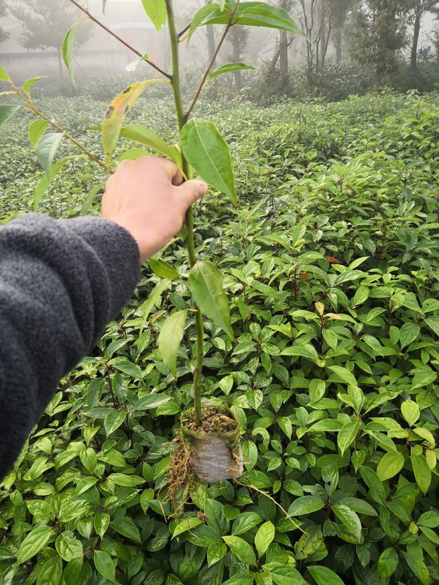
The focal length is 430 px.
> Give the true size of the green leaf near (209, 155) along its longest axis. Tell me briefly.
Estimated 0.103 m.
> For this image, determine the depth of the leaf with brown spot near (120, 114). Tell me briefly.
Somewhere near 0.505 m.
